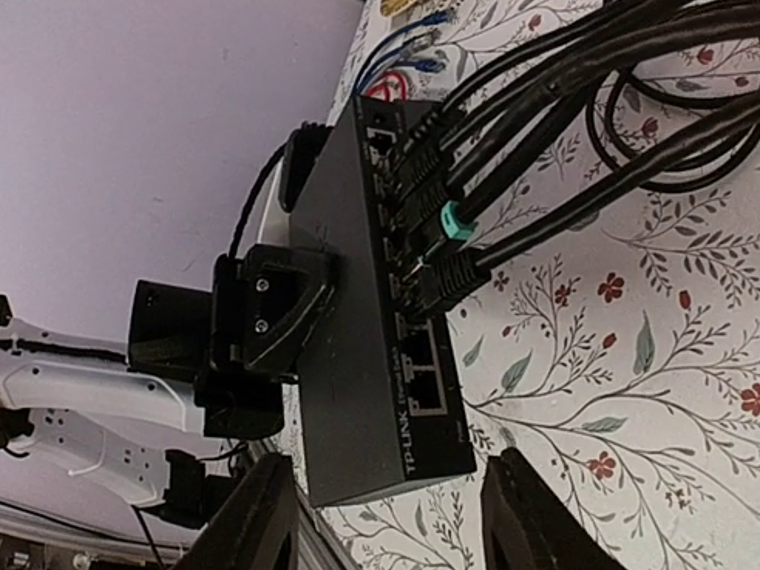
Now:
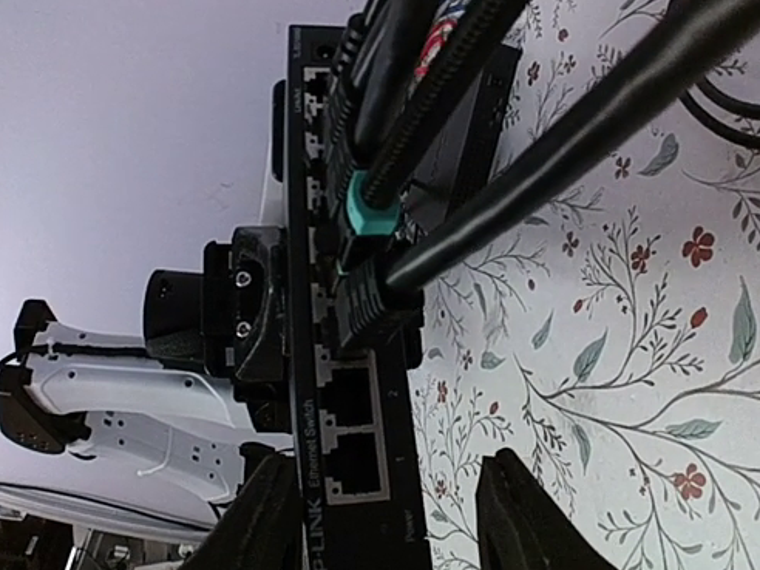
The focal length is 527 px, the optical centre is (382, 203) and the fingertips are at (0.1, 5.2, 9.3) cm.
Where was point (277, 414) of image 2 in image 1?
[232, 419]
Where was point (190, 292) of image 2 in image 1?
[178, 302]
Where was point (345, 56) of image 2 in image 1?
[423, 127]
